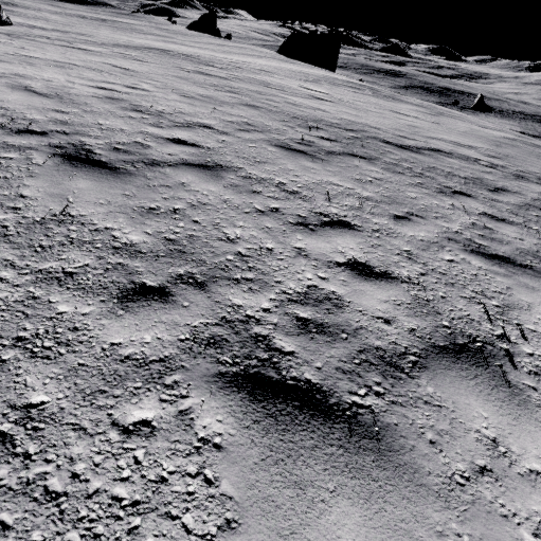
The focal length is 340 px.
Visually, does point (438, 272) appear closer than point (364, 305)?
No

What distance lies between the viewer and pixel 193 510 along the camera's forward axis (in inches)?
64.0

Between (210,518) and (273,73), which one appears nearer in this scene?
(210,518)

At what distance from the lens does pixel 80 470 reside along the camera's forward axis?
63.9 inches

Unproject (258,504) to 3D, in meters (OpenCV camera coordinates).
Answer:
(-0.06, 1.14, 1.73)

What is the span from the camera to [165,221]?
3637 mm

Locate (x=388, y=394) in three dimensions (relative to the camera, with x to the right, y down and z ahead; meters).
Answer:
(0.81, 0.86, 2.50)

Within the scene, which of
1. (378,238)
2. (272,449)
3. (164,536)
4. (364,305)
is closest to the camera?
(164,536)

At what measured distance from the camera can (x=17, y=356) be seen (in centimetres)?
199

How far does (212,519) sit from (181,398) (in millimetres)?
638

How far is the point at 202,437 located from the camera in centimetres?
191

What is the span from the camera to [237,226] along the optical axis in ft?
12.9

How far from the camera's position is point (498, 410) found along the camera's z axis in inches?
104

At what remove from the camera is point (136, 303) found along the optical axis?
8.48 feet

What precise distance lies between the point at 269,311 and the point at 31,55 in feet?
43.6

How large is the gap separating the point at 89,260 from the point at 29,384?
1239 mm

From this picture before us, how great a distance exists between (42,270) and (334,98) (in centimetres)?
1634

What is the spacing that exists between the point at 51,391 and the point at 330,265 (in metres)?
2.72

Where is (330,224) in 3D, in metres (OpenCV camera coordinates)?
(0.78, -0.61, 4.52)

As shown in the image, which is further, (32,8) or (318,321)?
(32,8)

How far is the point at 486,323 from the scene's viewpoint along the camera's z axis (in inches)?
138

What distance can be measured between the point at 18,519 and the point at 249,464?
1.06 metres

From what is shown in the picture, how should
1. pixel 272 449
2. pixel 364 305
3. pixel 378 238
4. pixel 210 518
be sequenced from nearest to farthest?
pixel 210 518 < pixel 272 449 < pixel 364 305 < pixel 378 238
